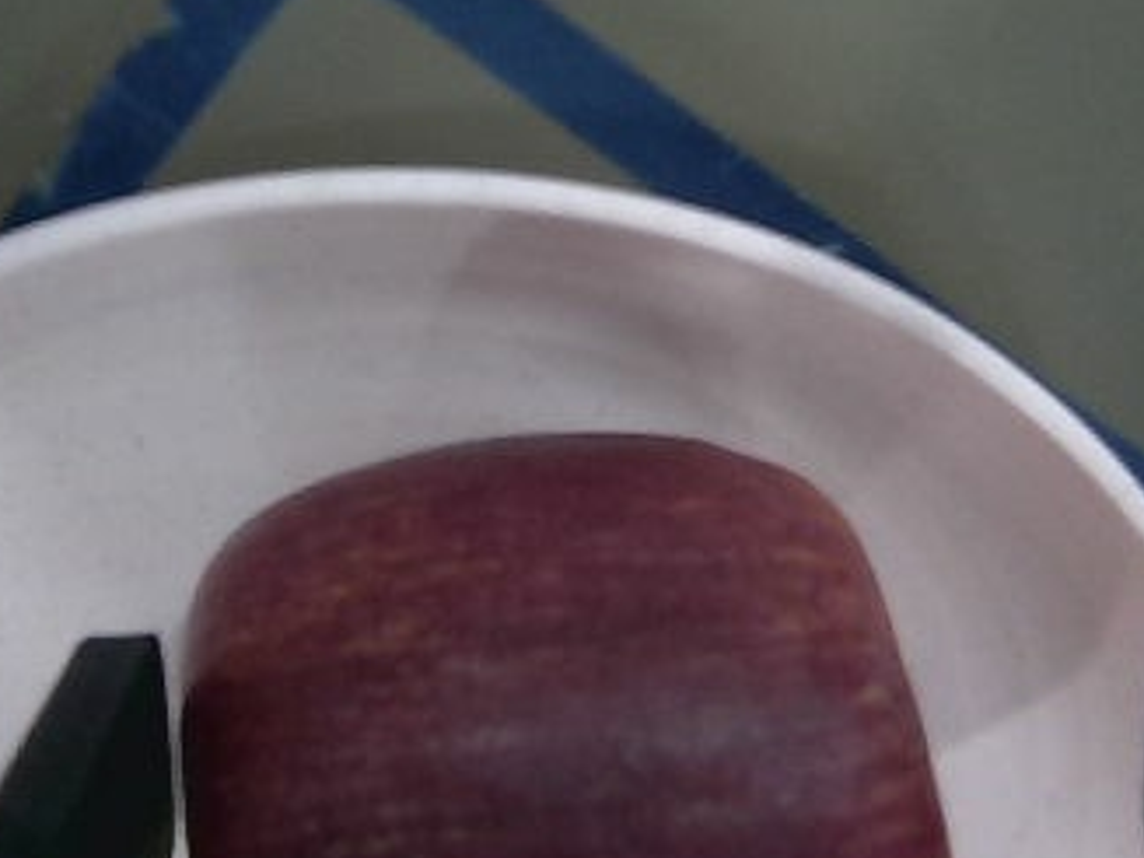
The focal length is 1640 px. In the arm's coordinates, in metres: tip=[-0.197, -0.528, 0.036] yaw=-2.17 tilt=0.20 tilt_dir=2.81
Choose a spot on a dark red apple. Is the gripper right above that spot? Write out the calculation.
Dark red apple: at (565, 821)
Spot straight below the gripper: (653, 685)
Gap right in the picture ≈ -0.010 m
Gap up in the picture ≈ 0.007 m (measured parallel to the ground, though from here the point appears below the landing spot)
Picture right, in the arm's axes = (cos(yaw), sin(yaw)) = (cos(-2.17), sin(-2.17)) = (-0.564, -0.826)
Picture up, in the arm's axes = (-sin(yaw), cos(yaw)) = (0.826, -0.564)
Move = gap right × picture right + gap up × picture up = -0.010 × (-0.564, -0.826) + 0.007 × (0.826, -0.564) = (0.011, 0.004) m
New position = tip + move = (-0.197, -0.528) + (0.011, 0.004) = (-0.186, -0.524) m
Distance to move = √(0.011² + 0.004²) = 0.012 m
Lined up (within 0.02 m)? 0.012 < 0.02, so yes
